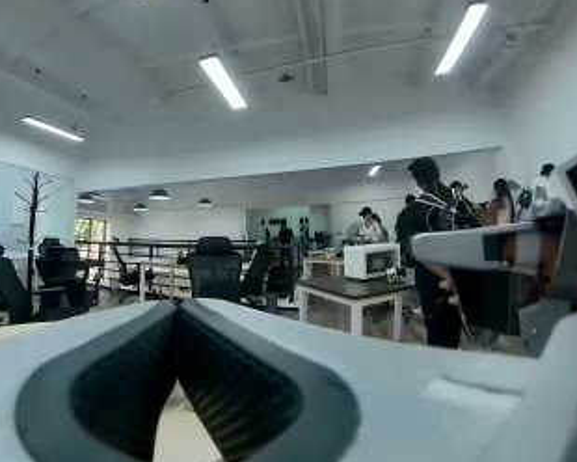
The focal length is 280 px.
Prompt: How much distance separates the camera from the point at x=414, y=101?
1. 14.2 feet
2. 31.3 feet
3. 21.1 feet
4. 9.6 feet
Response: 1. 14.2 feet

Prompt: whether the point at x=71, y=263 is farther from the viewer than the point at x=40, y=64
1. Yes
2. No
Response: 2. No

Prompt: Between the point at x=188, y=259 and the point at x=151, y=181, what's closest to the camera?
1. the point at x=188, y=259
2. the point at x=151, y=181
Response: 1. the point at x=188, y=259

Prompt: From the point at x=188, y=259, how far is the point at x=40, y=64?
1. 24.7 feet
2. 12.3 feet
3. 3.1 feet
4. 6.2 feet
Response: 2. 12.3 feet

